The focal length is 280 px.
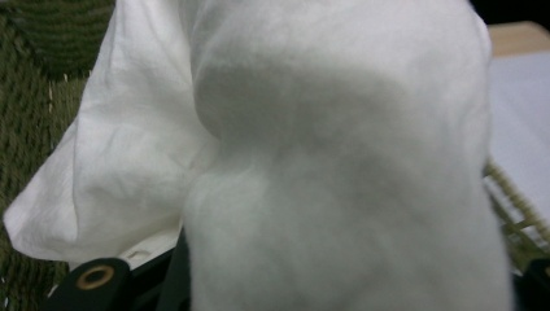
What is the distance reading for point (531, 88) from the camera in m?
0.34

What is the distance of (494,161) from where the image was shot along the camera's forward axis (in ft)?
0.93

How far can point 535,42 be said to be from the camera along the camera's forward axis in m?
0.39

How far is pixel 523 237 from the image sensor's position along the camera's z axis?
15.3 cm

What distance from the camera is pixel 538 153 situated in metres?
0.30

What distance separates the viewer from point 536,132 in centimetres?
30.9
